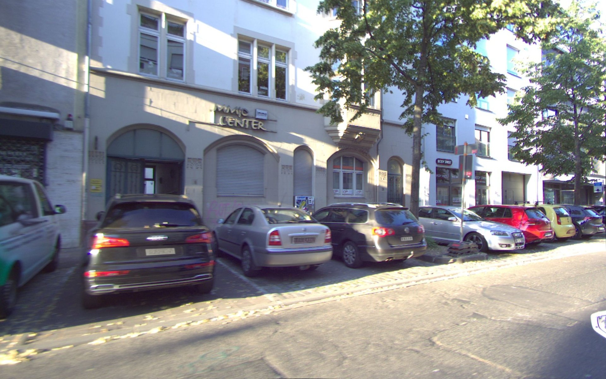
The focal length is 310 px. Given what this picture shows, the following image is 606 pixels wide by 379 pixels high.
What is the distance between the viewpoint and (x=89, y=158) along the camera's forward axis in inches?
380

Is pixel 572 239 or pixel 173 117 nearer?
pixel 173 117

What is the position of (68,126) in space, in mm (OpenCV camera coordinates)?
(-7090, -1887, 9324)

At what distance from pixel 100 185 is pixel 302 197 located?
7.30 m

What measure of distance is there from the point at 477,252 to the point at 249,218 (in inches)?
243

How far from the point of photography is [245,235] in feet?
21.1

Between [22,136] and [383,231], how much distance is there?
33.3 ft

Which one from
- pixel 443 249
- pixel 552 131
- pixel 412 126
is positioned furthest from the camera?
pixel 552 131

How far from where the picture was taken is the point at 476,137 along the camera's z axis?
20590 millimetres

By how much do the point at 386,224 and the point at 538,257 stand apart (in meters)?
5.22

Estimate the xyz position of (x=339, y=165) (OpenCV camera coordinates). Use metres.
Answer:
(1.65, -1.21, 15.03)

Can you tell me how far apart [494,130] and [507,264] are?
1655cm

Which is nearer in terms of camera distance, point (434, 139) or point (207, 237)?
point (207, 237)

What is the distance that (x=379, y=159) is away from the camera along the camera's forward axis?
15.8 meters

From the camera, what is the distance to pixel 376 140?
1566cm

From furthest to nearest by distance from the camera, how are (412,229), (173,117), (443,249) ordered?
(173,117)
(443,249)
(412,229)

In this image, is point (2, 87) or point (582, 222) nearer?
point (2, 87)

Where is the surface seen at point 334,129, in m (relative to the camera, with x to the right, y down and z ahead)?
(1.31, -2.72, 13.98)

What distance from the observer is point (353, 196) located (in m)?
15.2

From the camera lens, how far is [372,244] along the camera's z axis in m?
6.76

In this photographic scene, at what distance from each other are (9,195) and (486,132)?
77.8 feet

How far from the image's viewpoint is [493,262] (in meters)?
7.90

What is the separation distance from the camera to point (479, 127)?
20640mm
